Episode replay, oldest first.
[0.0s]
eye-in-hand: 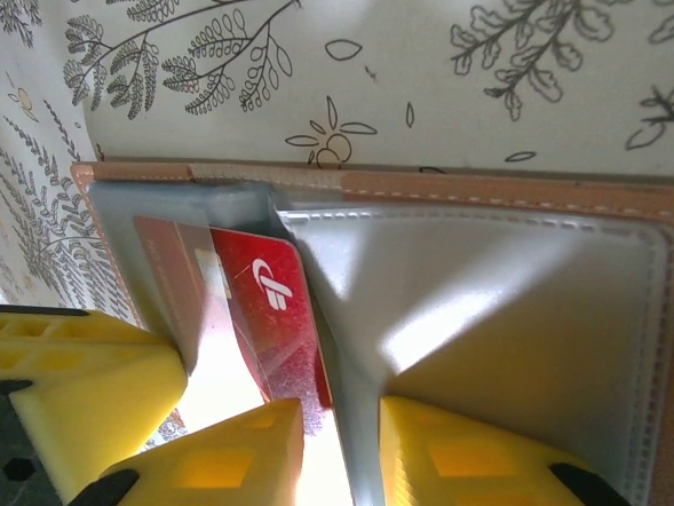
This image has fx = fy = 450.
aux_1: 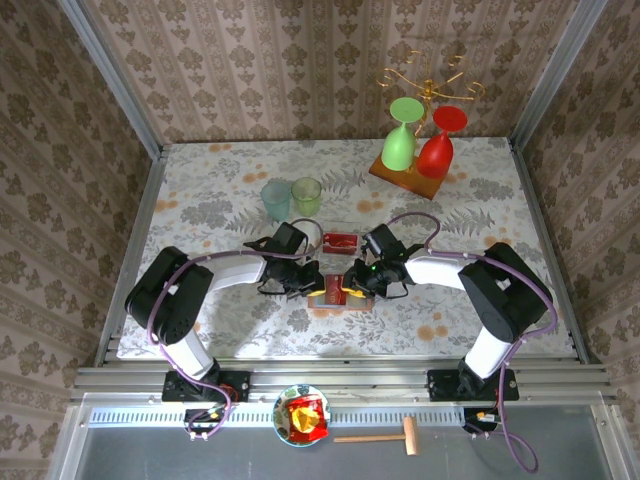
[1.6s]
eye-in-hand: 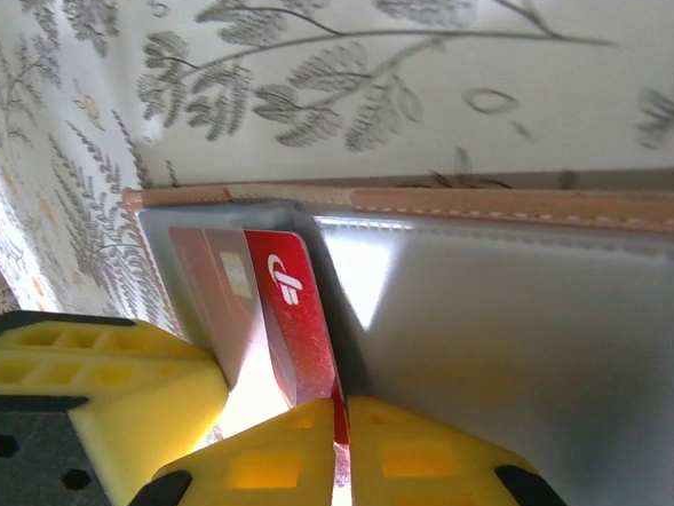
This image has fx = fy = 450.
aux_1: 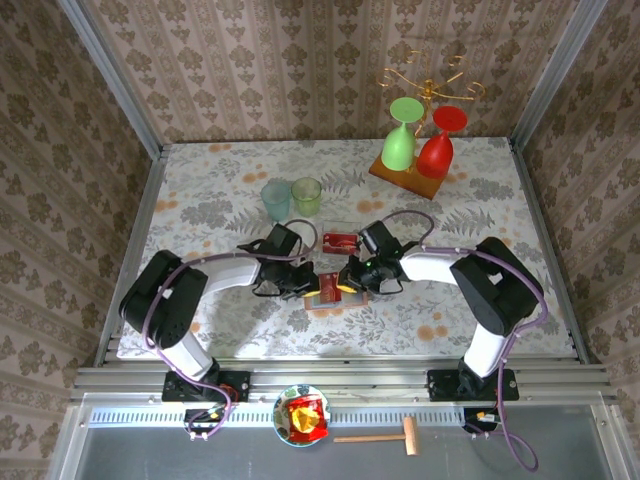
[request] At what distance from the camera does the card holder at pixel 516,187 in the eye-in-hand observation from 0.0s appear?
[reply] 58 mm
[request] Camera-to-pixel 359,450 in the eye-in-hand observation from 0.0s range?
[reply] 101 mm
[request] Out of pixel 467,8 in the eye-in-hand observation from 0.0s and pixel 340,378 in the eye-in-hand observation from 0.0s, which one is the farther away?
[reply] pixel 340,378 in the eye-in-hand observation from 0.0s
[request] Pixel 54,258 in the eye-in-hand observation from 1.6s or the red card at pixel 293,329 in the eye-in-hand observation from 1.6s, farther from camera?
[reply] pixel 54,258 in the eye-in-hand observation from 1.6s
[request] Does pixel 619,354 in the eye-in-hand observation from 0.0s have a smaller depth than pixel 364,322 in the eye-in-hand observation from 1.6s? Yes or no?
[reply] yes
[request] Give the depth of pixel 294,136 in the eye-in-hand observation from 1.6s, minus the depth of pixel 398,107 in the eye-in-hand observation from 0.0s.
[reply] 20 mm
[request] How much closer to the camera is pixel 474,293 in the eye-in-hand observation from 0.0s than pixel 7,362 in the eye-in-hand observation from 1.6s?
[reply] 46 mm
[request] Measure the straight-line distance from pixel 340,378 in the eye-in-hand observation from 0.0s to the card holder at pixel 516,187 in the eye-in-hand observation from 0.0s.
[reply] 53 mm
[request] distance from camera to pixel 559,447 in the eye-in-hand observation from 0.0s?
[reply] 70 mm
